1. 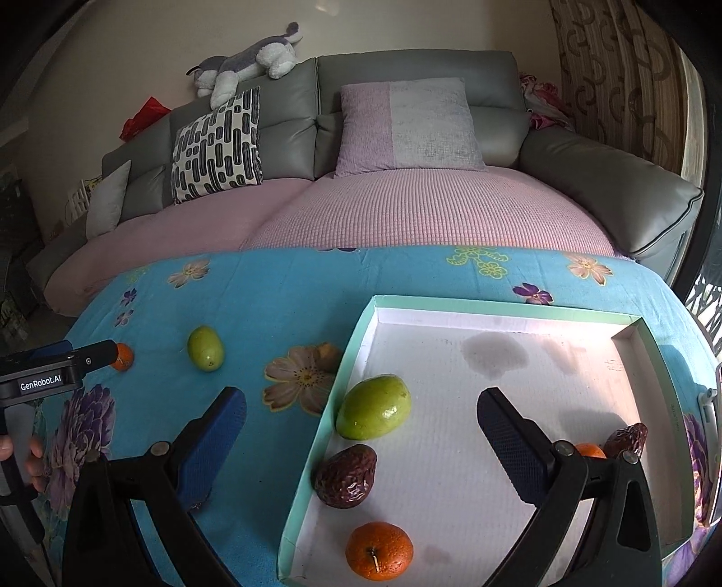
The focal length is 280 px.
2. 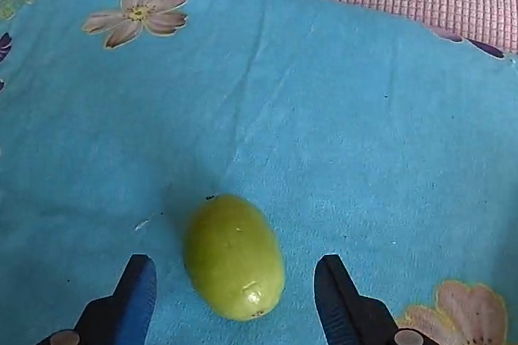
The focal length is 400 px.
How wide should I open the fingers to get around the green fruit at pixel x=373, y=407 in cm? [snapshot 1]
5.1 centimetres
